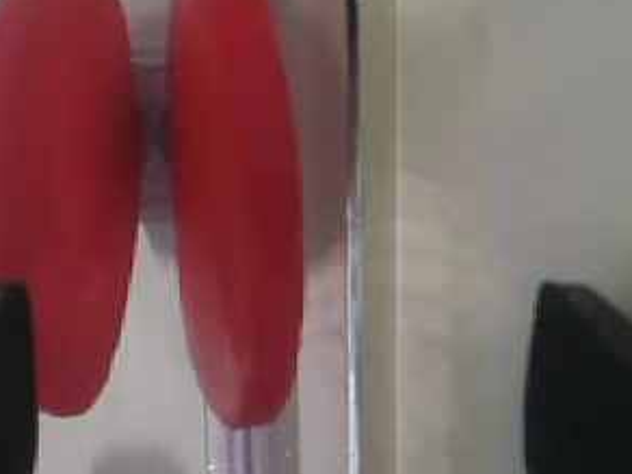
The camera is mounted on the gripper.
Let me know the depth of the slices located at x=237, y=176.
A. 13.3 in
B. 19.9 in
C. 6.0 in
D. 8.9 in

C.

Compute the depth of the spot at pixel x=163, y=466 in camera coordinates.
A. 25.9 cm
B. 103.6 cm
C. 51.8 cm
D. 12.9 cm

A.

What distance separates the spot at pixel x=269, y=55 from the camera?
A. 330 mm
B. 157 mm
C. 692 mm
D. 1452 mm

B.

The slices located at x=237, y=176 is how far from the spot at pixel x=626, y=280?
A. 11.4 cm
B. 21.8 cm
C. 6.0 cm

A.

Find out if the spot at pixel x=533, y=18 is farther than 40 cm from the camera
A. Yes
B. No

B.

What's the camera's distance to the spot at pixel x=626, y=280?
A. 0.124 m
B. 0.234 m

B.

